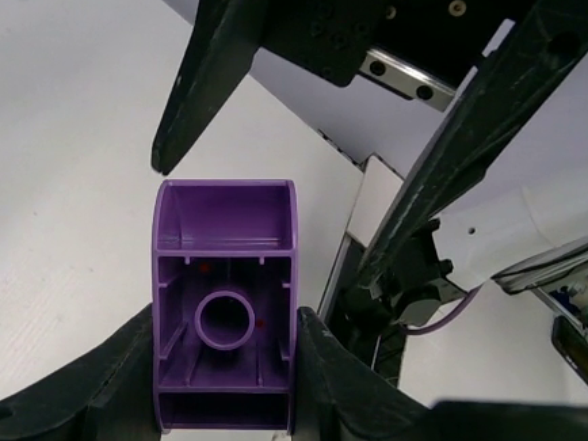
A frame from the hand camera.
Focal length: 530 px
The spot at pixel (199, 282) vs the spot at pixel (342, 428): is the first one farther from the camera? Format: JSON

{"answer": true}

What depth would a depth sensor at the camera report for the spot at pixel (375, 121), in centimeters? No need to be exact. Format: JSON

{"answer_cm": 79}

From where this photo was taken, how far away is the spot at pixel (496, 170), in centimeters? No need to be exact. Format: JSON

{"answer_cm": 79}

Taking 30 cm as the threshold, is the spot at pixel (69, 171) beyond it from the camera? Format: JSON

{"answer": true}

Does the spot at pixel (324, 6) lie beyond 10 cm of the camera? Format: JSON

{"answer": true}

